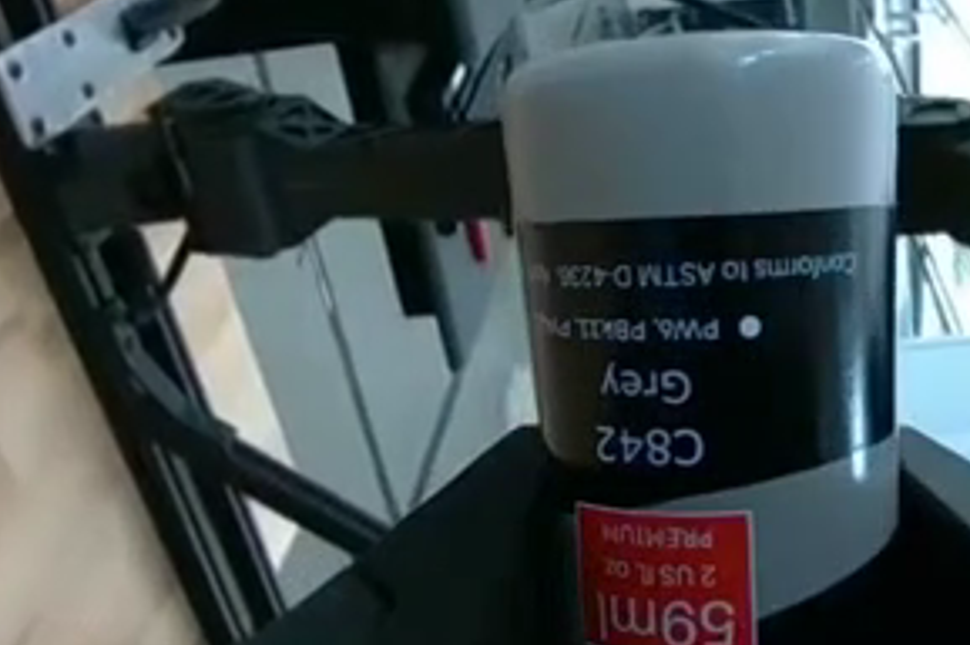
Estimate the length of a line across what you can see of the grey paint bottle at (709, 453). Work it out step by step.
Real size ~ 2.7 cm
Endpoints: (553, 458), (892, 449)
Size in pixels = sqrt((892 - 553)**2 + (458 - 449)**2) = 339 px
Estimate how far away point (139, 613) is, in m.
0.648
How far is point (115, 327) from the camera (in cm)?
61.5
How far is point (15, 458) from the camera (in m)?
0.551
